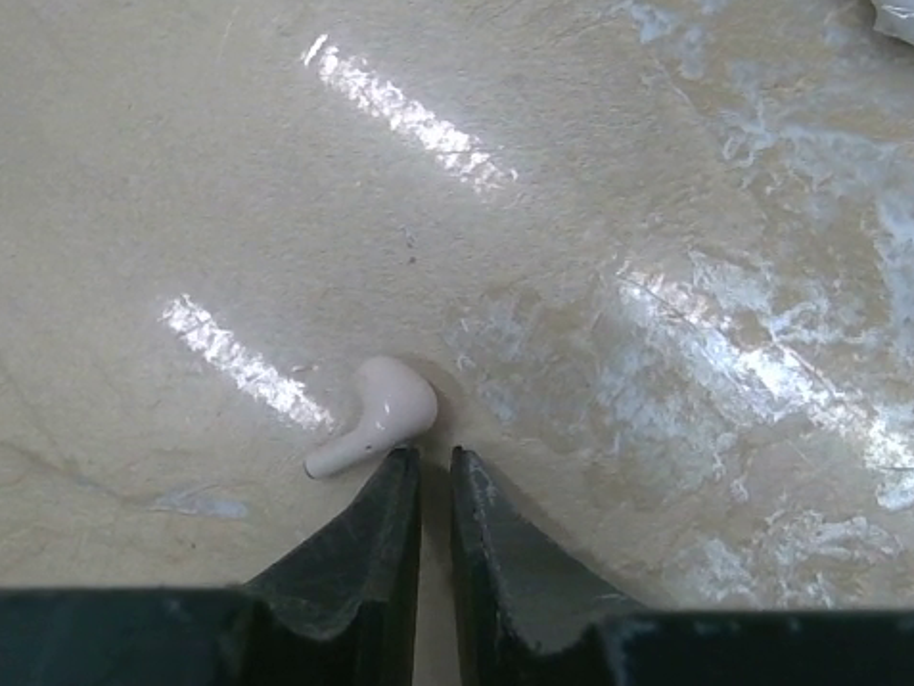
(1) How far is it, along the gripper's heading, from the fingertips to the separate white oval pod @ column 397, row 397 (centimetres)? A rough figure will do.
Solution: 1 centimetre.
